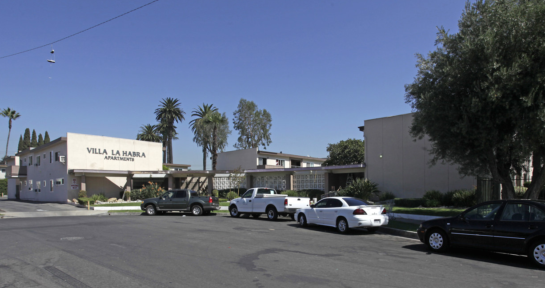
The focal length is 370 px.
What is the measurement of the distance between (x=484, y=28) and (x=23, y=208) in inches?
1342

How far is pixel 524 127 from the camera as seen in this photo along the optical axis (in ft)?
37.5

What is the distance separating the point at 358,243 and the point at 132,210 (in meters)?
20.0

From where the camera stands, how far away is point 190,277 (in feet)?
22.8

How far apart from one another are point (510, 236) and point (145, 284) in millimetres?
7903

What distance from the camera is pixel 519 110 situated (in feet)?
37.8

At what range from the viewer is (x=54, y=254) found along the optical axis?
9.36m

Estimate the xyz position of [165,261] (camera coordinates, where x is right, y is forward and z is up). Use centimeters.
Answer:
(-239, 831, -264)

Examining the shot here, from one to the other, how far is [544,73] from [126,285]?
12.5 m

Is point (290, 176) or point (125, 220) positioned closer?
point (125, 220)

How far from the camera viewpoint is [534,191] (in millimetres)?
13431

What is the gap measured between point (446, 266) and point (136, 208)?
24321mm

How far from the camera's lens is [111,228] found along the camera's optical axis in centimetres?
1480

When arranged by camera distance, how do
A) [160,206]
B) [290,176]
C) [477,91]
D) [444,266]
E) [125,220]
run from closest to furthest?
[444,266]
[477,91]
[125,220]
[160,206]
[290,176]

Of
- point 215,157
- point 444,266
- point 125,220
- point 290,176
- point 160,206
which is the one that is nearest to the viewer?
point 444,266

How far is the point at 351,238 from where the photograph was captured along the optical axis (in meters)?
12.5

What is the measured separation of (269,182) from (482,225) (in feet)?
89.5

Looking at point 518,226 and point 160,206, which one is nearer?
point 518,226

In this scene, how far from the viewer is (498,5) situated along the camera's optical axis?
12.6 m

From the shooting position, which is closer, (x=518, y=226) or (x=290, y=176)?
(x=518, y=226)

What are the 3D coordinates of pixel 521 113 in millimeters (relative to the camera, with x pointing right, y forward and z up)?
(8018, 11690, 972)

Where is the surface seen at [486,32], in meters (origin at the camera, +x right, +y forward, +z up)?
(6.92, 11.78, 3.60)

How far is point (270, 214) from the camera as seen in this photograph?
18606 mm
